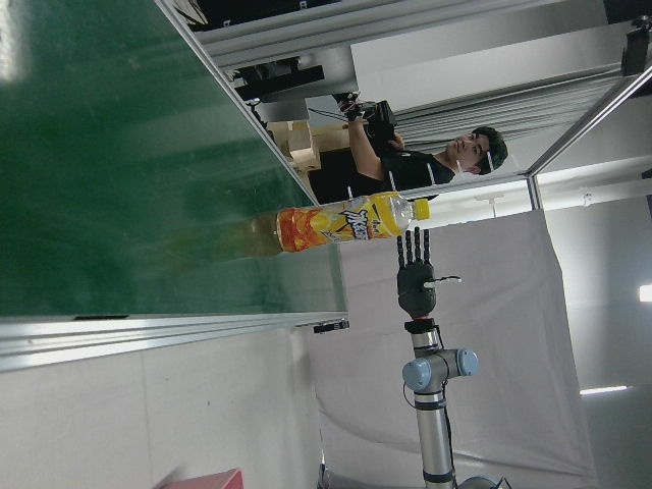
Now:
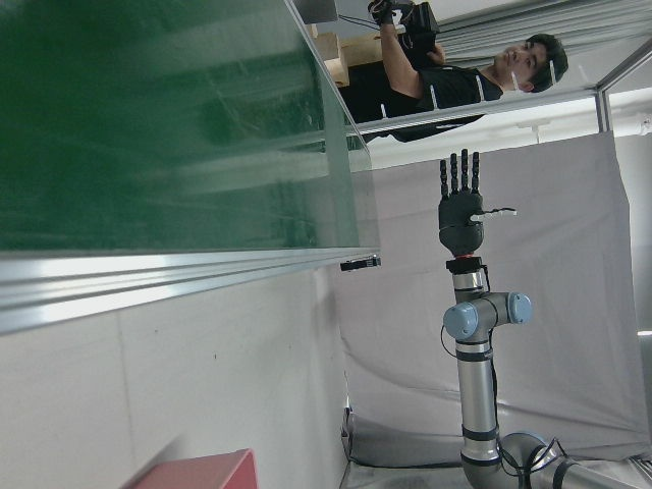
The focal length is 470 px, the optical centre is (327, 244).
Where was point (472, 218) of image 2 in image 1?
[425, 285]
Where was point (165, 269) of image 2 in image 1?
[210, 322]
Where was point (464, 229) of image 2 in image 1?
[418, 295]
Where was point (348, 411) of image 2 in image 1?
[324, 467]
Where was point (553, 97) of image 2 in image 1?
[494, 180]
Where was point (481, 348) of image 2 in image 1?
[435, 398]
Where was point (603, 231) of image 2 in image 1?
[542, 294]
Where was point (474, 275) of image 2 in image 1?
[429, 334]
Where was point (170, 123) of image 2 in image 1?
[211, 247]
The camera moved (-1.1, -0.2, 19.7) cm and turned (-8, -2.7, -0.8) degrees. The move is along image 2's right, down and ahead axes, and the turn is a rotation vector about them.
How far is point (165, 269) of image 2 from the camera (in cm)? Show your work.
Same point in image 1: (210, 322)
Lens distortion: small
With the camera's turn undone = (210, 322) rotated by (8, 2.7, 0.8) degrees = (234, 254)
Parallax in x = 234 - 165 = 69 px
Pixels from centre = 234 - 327 = -93 px
Depth = (focal length * move right - pixels from centre * move ahead) / parallax = (470 * (-1.1) - (-93) * 19.7) / 69 = (-517 - (-1832.1)) / 69 = 1315.1 / 69 = 19.1 cm
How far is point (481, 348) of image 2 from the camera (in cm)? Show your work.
Same point in image 1: (435, 398)
Lens distortion: small
With the camera's turn undone = (435, 398) rotated by (8, 2.7, 0.8) degrees = (453, 331)
Parallax in x = 453 - 481 = -28 px
Pixels from centre = 453 - 327 = 126 px
Depth = (focal length * move right - pixels from centre * move ahead) / parallax = (470 * (-1.1) - 126 * 19.7) / (-28) = (-517 - 2482.2) / (-28) = -2999.2 / (-28) = 107.1 cm
